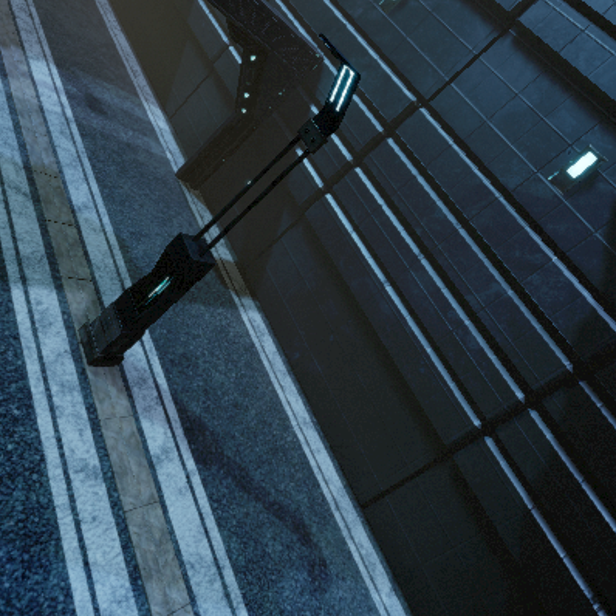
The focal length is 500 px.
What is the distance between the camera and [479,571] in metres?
9.22

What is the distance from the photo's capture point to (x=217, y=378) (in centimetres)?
959

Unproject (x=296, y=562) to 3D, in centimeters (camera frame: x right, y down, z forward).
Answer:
(-17, 391, 848)

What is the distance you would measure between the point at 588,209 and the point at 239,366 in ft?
23.5

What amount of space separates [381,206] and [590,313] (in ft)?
14.5

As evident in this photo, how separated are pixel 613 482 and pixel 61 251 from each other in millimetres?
9569

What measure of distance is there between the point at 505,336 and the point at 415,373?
1.84 m

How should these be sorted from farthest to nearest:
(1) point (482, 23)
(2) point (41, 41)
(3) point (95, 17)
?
(3) point (95, 17) > (2) point (41, 41) > (1) point (482, 23)

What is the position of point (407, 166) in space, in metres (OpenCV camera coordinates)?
(2.12, -3.03, 10.13)

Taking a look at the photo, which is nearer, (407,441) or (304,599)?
(304,599)

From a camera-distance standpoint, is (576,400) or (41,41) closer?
(576,400)

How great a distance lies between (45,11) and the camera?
13130mm

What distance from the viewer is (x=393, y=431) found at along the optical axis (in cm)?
1020

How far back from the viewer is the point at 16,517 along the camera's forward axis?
5803mm

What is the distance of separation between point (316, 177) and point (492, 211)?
4.23 metres

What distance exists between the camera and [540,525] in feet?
27.9

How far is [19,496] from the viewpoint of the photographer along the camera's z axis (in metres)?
5.94

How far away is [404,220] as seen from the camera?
1015cm

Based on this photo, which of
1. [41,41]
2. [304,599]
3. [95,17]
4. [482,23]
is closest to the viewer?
[304,599]

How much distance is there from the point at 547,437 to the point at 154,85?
14.8 meters

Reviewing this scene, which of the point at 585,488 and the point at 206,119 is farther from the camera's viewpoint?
the point at 206,119

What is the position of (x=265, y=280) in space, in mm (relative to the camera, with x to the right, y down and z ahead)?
(-1046, -739, 12266)

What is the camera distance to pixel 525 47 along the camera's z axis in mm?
9097
